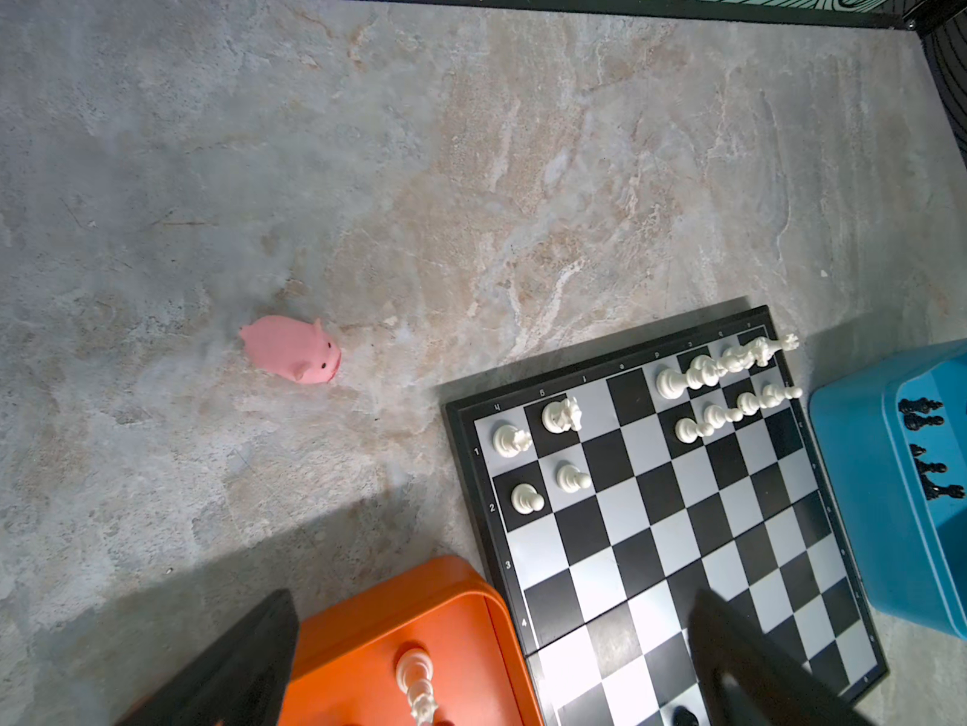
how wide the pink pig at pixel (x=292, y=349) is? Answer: Somewhere near 29 millimeters.
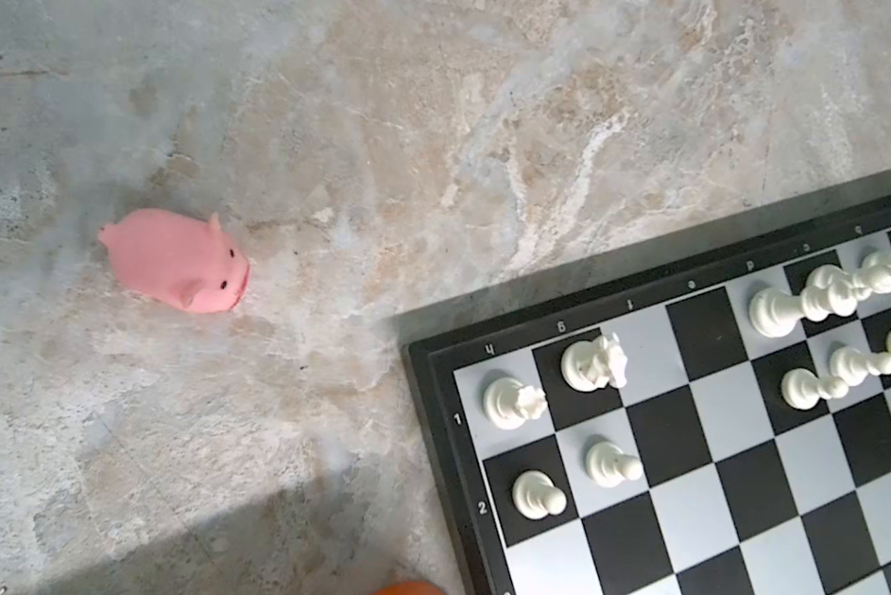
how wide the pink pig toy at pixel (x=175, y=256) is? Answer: Somewhere near 29 millimeters.
